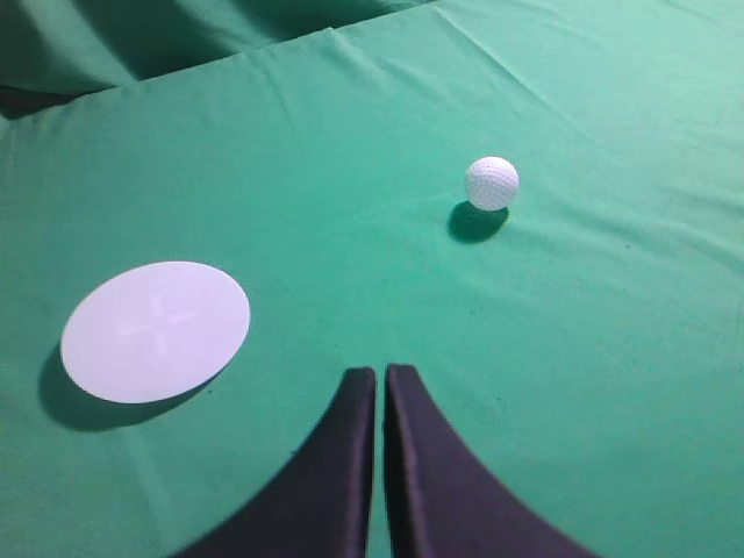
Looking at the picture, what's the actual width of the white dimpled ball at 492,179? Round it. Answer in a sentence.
A grasp on the white dimpled ball at 492,179 requires a jaw opening of about 4 cm.
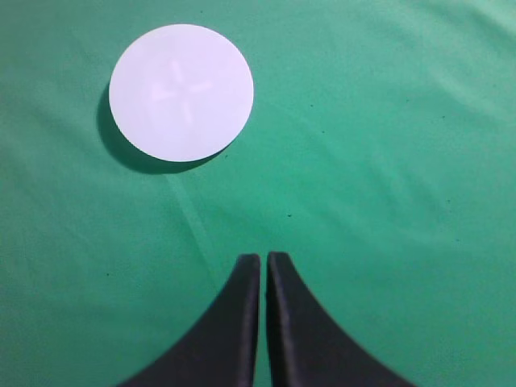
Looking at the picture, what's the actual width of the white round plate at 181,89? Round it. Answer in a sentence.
A grasp on the white round plate at 181,89 requires a jaw opening of about 12 cm.
